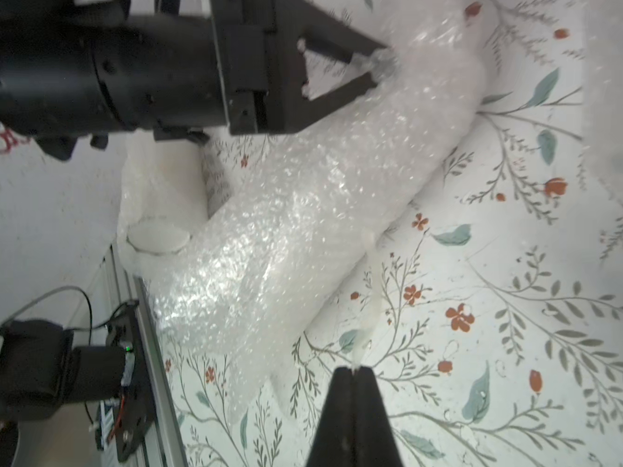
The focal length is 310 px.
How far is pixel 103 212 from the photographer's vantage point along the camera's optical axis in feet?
2.232

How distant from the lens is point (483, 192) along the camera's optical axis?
0.199 metres

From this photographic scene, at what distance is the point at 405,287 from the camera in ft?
0.736

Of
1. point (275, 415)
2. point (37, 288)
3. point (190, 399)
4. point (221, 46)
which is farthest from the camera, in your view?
point (37, 288)

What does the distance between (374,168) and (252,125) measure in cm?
7.8

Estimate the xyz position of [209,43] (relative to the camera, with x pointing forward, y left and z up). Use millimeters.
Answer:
(155, 49, 87)

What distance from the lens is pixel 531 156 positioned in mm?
182

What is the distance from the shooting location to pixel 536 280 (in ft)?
0.547

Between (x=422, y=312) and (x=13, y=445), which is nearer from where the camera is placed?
(x=422, y=312)

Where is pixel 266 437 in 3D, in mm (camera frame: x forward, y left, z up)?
(283, 35, -159)

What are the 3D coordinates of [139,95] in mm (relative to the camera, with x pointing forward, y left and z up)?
(161, 82, 63)

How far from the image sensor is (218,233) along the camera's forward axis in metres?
0.229

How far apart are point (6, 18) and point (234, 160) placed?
0.313 meters

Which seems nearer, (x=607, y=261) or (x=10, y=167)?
(x=607, y=261)

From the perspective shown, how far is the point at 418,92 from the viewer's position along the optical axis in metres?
0.173

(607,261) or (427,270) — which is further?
(427,270)

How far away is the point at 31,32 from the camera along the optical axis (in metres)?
0.147

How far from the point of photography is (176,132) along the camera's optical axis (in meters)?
0.183

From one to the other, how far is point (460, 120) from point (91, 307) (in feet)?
2.434

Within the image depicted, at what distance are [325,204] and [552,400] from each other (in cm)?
15.8

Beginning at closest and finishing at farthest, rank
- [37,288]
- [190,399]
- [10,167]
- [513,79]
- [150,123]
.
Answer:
[150,123] < [513,79] < [190,399] < [10,167] < [37,288]

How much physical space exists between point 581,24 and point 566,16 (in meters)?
0.014

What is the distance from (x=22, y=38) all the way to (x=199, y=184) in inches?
12.80
